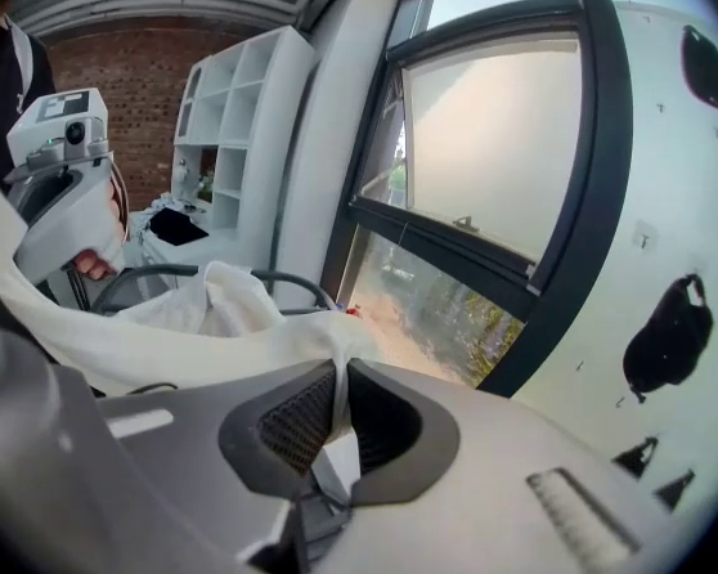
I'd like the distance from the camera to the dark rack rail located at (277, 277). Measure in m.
0.449

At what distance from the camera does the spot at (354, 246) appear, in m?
1.085

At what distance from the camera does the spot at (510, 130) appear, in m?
0.415

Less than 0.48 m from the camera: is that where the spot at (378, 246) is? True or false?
false

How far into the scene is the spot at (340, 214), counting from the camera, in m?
0.940

